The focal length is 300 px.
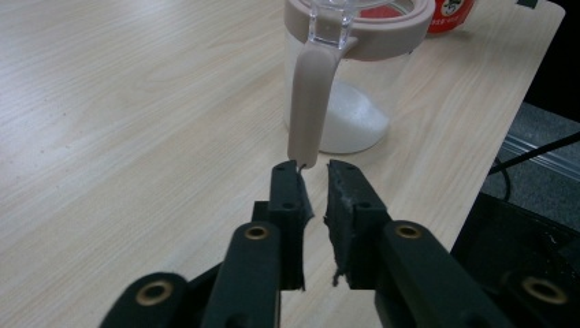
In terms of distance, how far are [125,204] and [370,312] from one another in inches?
5.86

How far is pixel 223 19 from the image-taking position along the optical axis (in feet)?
1.04

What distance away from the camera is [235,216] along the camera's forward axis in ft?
0.57

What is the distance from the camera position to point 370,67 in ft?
0.50

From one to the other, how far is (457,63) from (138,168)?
0.29m

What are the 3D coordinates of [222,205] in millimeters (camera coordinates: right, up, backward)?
(-41, -25, -178)

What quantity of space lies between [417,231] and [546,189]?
3.639 ft

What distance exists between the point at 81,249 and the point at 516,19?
475mm

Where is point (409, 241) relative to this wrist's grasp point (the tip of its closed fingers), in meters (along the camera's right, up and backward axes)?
(0.017, -0.010, 0.047)

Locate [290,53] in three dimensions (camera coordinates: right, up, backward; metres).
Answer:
(0.000, 0.063, -0.170)

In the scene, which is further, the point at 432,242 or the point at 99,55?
the point at 99,55

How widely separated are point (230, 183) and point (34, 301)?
0.362ft

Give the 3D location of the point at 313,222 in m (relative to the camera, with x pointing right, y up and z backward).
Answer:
(0.014, -0.034, -0.173)

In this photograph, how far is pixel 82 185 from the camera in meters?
0.18

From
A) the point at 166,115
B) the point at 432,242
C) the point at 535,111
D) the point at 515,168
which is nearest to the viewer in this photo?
the point at 432,242

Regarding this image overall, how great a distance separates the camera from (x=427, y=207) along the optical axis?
0.18 m

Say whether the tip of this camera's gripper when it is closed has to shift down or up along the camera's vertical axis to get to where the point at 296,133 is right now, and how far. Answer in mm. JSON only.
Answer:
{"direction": "up", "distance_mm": 23}

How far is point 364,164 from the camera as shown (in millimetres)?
202

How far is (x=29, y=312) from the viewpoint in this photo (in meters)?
0.14

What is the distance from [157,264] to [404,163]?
16.4cm

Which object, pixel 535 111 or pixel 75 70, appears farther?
pixel 535 111

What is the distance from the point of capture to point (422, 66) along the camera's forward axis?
10.98 inches

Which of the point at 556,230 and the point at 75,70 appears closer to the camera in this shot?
the point at 75,70

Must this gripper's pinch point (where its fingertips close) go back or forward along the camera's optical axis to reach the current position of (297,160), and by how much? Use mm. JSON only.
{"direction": "forward", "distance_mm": 52}

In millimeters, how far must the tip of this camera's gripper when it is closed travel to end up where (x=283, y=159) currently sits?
91

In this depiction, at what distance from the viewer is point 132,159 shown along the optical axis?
19.6 cm

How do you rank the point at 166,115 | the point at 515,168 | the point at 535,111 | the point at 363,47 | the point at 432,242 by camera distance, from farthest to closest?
the point at 535,111, the point at 515,168, the point at 166,115, the point at 363,47, the point at 432,242
